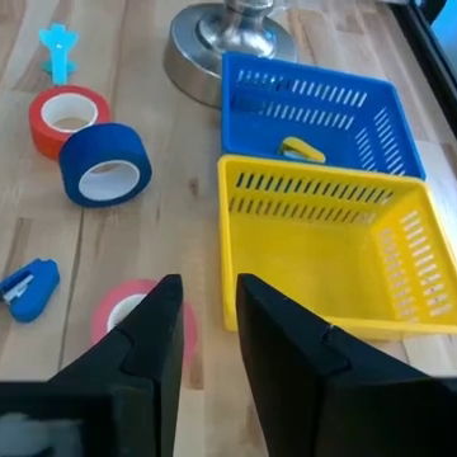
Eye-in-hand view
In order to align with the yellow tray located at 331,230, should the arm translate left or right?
Right for the yellow tray located at 331,230.

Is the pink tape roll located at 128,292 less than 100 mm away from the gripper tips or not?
No

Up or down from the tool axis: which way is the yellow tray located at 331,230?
Shift down.

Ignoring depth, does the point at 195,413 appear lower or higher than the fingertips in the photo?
The point at 195,413 is lower in the photo.

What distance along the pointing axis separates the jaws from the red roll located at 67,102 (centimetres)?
About 24.9 cm.

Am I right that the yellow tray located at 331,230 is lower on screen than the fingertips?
No.

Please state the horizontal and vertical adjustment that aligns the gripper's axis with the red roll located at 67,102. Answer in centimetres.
It's 10.0 cm left and 3.4 cm up in the gripper's frame.

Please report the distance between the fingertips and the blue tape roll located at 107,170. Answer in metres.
Distance is 0.198 m.

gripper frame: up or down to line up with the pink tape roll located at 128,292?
You'd move down.

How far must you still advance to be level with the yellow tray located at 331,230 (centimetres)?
Around 21.1 cm forward.

